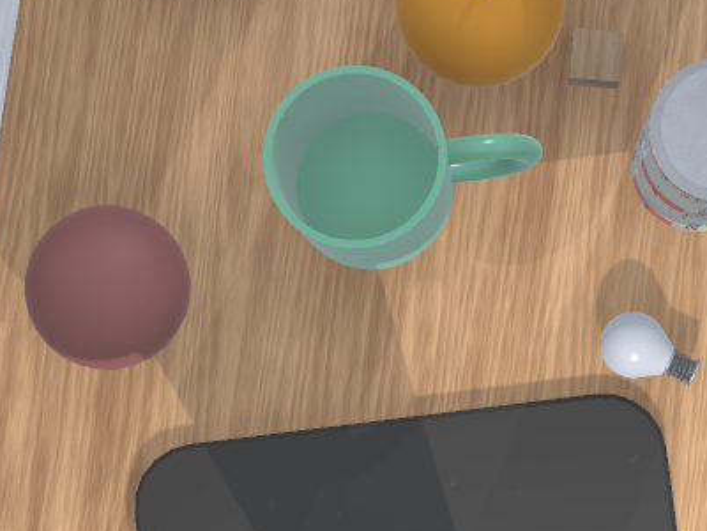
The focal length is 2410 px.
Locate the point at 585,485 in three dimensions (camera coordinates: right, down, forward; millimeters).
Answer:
(95, 90, 981)

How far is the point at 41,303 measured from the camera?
953 millimetres

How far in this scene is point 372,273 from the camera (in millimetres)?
1003

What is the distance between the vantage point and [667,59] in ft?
3.285

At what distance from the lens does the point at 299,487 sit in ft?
3.243

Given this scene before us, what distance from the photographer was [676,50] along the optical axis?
3.285ft

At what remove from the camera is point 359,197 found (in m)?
1.001

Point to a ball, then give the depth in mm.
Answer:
[106, 287], 942 mm

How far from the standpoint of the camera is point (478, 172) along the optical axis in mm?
972

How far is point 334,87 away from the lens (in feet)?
3.024

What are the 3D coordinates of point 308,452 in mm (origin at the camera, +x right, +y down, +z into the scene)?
(-18, 77, 989)

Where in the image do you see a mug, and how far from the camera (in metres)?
(375, 165), 1.002 metres

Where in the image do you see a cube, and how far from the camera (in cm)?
(596,57), 98.2 cm

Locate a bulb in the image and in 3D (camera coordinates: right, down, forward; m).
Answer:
(644, 349), at (0.117, 0.034, 0.967)
